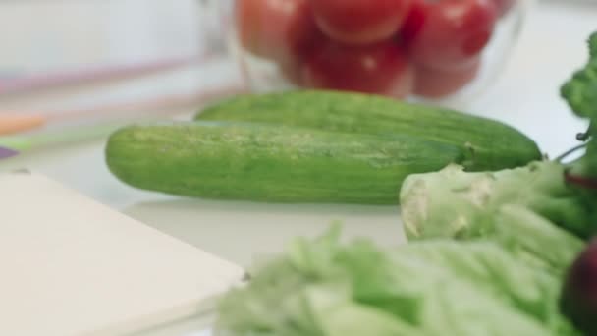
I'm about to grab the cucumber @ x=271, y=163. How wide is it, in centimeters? ~3.7 centimeters.
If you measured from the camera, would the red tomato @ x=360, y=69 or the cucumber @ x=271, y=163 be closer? The cucumber.
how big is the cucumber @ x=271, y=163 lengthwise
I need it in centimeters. ~17.6 centimeters.
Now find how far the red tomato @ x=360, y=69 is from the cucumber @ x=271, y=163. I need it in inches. ~5.8 inches.
